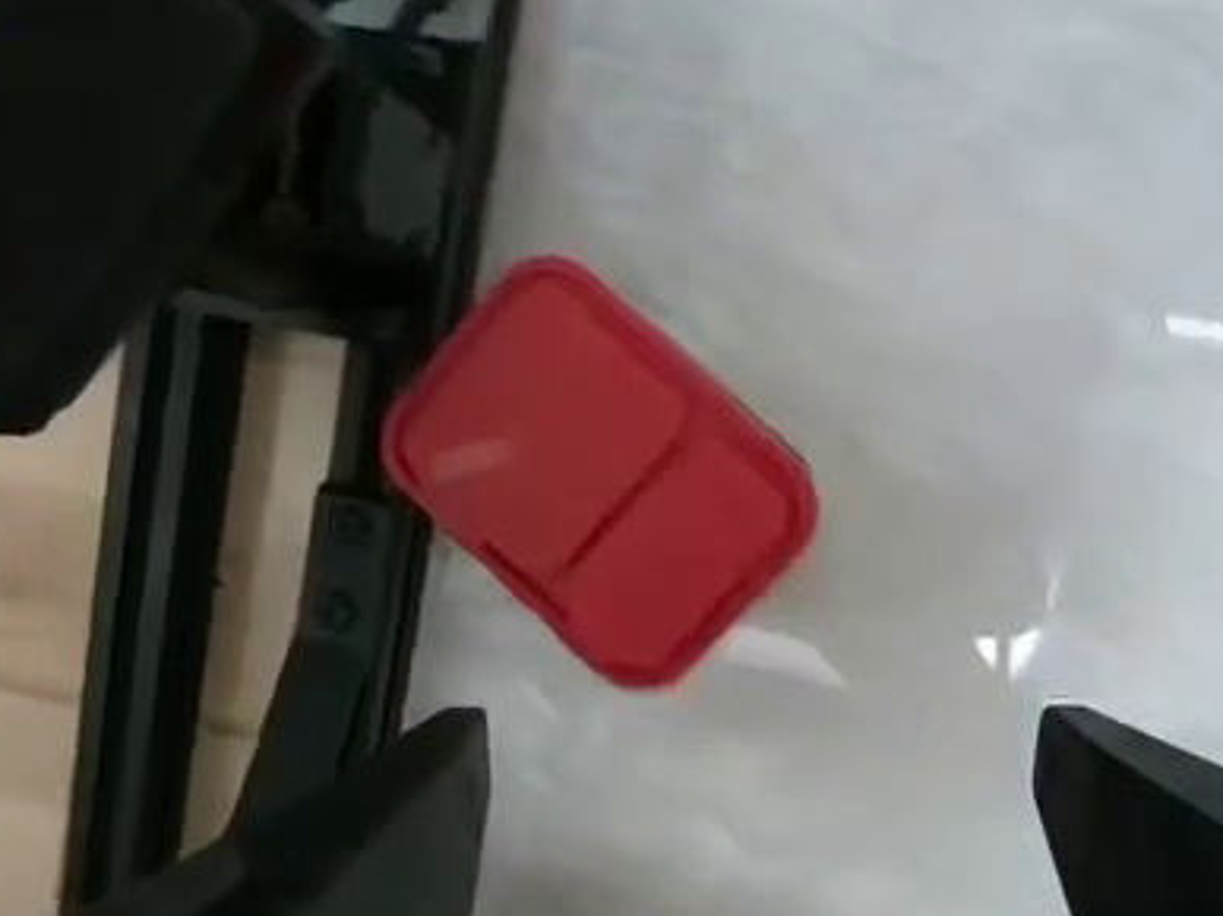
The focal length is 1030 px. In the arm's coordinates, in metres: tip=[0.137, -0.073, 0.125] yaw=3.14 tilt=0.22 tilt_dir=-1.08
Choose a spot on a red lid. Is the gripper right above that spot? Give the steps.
Red lid: at (576, 450)
Going straight down, the gripper lands at: (780, 557)
Offset right in the picture ≈ -0.032 m
Offset up in the picture ≈ 0.029 m
Picture right, in the arm's axes = (cos(yaw), sin(yaw)) = (cos(3.14), sin(3.14)) = (-1.000, 0.002)
Picture up, in the arm's axes = (-sin(yaw), cos(yaw)) = (-0.002, -1.000)
Move = offset right × picture right + offset up × picture up = -0.032 × (-1.000, 0.002) + 0.029 × (-0.002, -1.000) = (0.032, -0.029) m
Target = tip + move = (0.137, -0.073) + (0.032, -0.029) = (0.169, -0.102) m
Length of the move = √(0.032² + (-0.029)²) = 0.043 m
Lined up (within 0.02 m)? 0.043 ≥ 0.02, so no
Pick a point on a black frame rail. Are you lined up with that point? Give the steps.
Black frame rail: at (342, 257)
Going straight down, the gripper lands at: (780, 557)
Offset right in the picture ≈ -0.086 m
Offset up in the picture ≈ 0.066 m
Picture right, in the arm's axes = (cos(yaw), sin(yaw)) = (cos(3.14), sin(3.14)) = (-1.000, 0.002)
Picture up, in the arm's axes = (-sin(yaw), cos(yaw)) = (-0.002, -1.000)
Move = offset right × picture right + offset up × picture up = -0.086 × (-1.000, 0.002) + 0.066 × (-0.002, -1.000) = (0.086, -0.066) m
Target = tip + move = (0.137, -0.073) + (0.086, -0.066) = (0.223, -0.139) m
Length of the move = √(0.086² + (-0.066)²) = 0.108 m
Lined up (within 0.02 m)? 0.108 ≥ 0.02, so no
